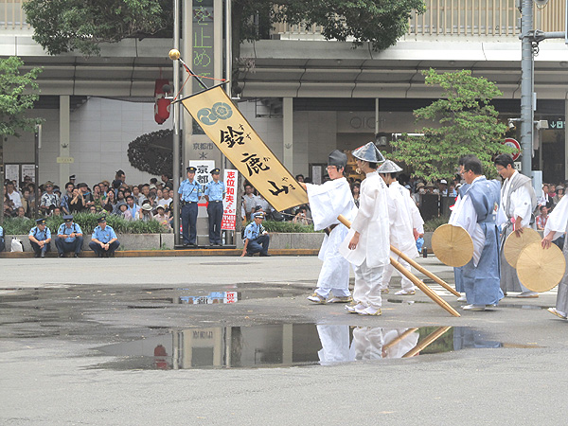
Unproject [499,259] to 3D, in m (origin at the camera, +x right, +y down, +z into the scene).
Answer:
(2.79, 0.61, 12.70)

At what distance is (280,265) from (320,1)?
11899 millimetres

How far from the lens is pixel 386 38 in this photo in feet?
103

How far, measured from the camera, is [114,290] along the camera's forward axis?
1420cm

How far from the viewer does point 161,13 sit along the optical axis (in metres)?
29.4

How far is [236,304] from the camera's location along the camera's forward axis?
1227cm

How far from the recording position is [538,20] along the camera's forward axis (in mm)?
34406

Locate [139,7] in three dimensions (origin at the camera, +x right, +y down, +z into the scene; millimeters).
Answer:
(-4065, -5798, 27656)

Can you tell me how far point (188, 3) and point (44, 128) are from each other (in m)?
10.9

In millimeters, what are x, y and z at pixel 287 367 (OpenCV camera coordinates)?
(26, 1212, 7691)

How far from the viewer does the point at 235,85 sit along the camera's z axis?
29125 mm

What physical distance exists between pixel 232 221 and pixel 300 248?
77.5 inches

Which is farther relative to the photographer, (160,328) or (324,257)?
(324,257)

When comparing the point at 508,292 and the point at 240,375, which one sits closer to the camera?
the point at 240,375

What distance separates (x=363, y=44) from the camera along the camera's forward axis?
33000mm

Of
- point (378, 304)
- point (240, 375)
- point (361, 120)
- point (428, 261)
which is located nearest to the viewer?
point (240, 375)

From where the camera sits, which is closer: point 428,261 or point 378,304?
point 378,304

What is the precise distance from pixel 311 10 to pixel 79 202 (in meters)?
9.31

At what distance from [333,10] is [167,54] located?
19.1ft

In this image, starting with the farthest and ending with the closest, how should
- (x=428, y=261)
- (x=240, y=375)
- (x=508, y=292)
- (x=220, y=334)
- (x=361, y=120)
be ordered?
(x=361, y=120) → (x=428, y=261) → (x=508, y=292) → (x=220, y=334) → (x=240, y=375)

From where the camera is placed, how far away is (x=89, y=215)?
24812mm

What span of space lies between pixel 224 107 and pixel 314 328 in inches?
230

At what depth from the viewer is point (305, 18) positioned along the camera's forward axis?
30656 mm
